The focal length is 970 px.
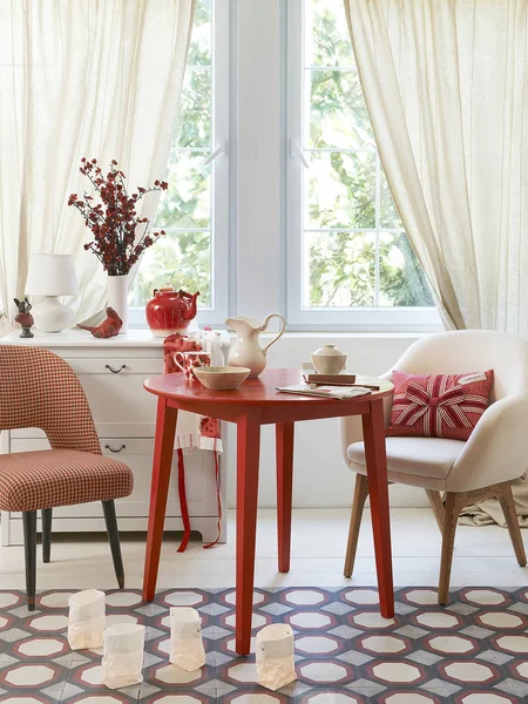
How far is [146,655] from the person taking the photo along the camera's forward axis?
2504 millimetres

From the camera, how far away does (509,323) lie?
388cm

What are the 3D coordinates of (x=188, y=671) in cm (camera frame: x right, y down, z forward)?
(-19, 79, 241)

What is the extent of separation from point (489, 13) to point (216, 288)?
5.00 feet

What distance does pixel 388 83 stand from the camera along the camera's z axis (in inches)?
150

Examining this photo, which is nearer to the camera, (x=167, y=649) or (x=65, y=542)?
(x=167, y=649)

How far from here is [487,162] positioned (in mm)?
3832

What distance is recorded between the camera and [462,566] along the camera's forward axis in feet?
10.6

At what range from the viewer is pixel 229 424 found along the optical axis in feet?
12.8

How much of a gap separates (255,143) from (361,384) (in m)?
1.46

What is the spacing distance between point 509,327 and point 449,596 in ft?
4.36

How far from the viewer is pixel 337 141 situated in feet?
13.2

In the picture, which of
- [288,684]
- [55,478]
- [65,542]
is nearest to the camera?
[288,684]

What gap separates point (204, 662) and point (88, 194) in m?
1.96

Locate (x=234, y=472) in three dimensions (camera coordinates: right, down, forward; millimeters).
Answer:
(-120, 483, 3906)

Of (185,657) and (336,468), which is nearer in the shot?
(185,657)

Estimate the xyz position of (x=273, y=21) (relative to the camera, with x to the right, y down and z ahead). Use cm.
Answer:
(4, -131, 386)

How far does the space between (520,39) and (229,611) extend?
97.1 inches

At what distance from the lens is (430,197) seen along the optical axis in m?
3.83

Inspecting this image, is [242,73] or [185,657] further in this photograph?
[242,73]

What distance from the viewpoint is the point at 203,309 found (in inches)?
159

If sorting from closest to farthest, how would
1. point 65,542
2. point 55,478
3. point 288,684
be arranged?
point 288,684
point 55,478
point 65,542

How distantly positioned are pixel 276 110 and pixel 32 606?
84.3 inches
